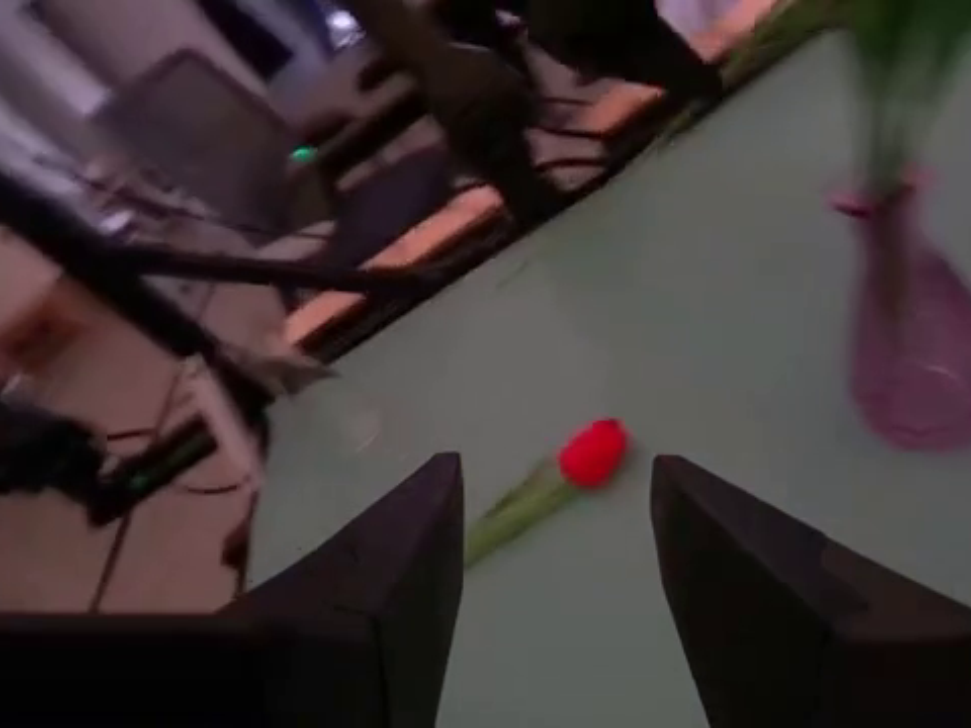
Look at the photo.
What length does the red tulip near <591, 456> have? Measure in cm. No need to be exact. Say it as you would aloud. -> Five centimetres
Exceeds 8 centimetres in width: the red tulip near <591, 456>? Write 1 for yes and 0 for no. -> 0
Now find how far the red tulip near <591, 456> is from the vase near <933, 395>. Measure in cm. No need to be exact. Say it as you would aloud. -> Eighteen centimetres
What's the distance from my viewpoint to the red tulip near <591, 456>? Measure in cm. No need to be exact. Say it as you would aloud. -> Thirty-nine centimetres
